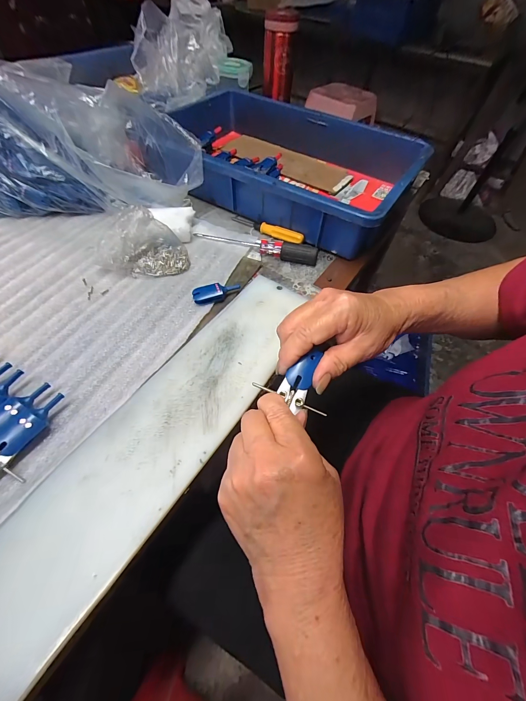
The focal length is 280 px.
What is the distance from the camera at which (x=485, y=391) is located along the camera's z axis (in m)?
0.190

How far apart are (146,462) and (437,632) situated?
207 millimetres

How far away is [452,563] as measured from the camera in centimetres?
14.5

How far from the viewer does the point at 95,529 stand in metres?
0.201

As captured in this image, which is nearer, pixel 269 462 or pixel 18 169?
pixel 269 462

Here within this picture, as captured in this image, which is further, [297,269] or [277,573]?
[297,269]

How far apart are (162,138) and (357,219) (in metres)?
0.313

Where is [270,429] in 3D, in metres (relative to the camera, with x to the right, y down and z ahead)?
(0.005, 0.050, 0.177)

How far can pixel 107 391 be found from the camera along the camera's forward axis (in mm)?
267

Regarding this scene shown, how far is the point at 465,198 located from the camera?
186.9 centimetres

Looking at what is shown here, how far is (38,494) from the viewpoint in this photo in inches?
8.22

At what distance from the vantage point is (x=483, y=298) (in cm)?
25.8

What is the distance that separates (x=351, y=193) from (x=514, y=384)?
44.0 cm

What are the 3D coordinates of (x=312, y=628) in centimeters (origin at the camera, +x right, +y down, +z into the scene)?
(2.4, 13.7, 13.9)

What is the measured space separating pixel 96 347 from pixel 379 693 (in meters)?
0.328

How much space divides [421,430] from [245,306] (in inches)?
8.49

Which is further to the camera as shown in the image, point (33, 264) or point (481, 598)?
point (33, 264)

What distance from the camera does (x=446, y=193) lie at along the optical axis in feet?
6.421

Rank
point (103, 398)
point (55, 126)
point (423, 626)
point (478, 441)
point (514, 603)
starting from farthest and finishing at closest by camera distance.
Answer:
point (55, 126) → point (103, 398) → point (478, 441) → point (423, 626) → point (514, 603)

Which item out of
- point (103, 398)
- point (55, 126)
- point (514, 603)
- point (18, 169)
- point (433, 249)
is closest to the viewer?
point (514, 603)

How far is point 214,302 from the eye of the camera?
339 millimetres

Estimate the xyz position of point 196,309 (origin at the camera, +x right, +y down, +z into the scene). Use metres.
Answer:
(-0.078, -0.049, 0.332)

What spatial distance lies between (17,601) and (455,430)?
300 millimetres
